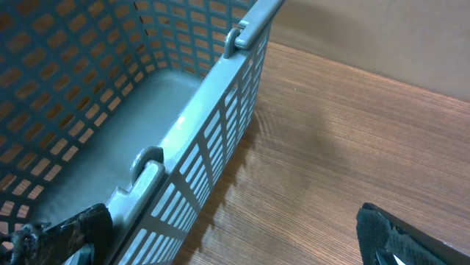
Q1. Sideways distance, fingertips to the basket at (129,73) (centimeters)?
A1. 19.4 cm to the left

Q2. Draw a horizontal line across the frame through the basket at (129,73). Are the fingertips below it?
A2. yes

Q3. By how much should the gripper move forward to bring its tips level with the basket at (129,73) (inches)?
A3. 14.4 in

